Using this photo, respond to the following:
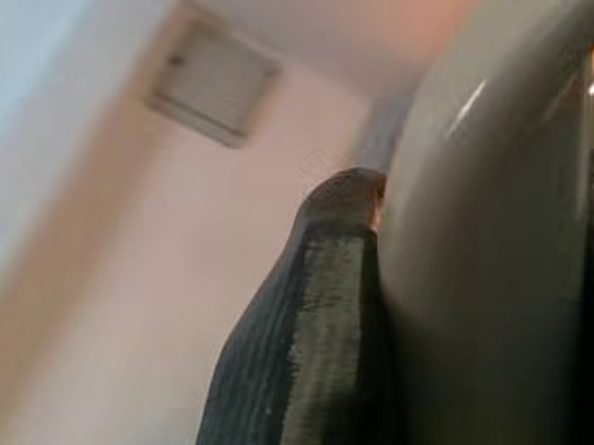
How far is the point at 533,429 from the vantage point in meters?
0.066

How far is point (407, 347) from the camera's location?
6.5 centimetres

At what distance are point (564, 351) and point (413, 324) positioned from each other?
0.015m

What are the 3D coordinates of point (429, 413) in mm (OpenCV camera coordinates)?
(14, 19, 68)

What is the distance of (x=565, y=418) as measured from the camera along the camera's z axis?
0.217ft

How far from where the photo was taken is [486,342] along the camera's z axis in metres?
0.063

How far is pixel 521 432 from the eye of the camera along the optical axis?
0.066 metres

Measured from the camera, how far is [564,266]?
0.060 metres

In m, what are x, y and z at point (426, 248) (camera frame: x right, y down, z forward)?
(0.013, 0.002, 0.062)

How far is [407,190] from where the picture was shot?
6.3 centimetres

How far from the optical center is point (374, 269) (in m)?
0.065
